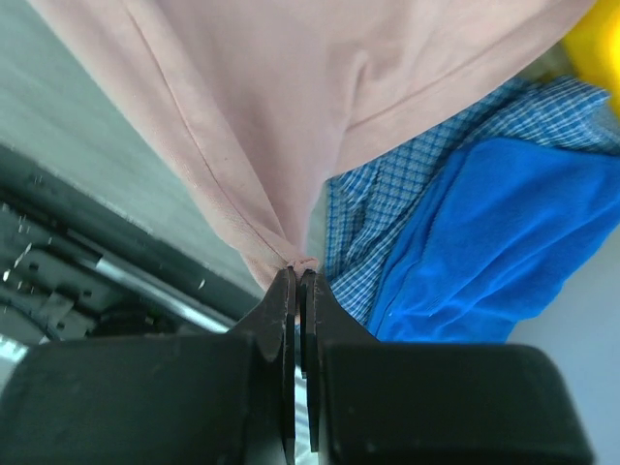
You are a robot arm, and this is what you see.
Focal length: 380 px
Tell me: the spot at pixel x=201, y=296 or the spot at pixel x=78, y=19, which is nearer the camera? Return JSON. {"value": "spot at pixel x=78, y=19"}
How far from the camera would you say the spot at pixel x=127, y=160 is in centimetres? Return JSON. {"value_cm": 25.6}
The spot at pixel x=78, y=19 is how far from the spot at pixel x=358, y=84 in centimetres? Return JSON. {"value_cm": 15.5}
I want to know how far the spot at pixel x=358, y=84 is from the camera. In centimetres, please. Return JSON. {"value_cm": 24.1}
Depth to the spot at pixel x=133, y=312, please. In centimetres, please. Return JSON. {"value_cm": 29.8}
Depth reading at the spot at pixel x=541, y=229 in centimetres? Return JSON. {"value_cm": 25.9}
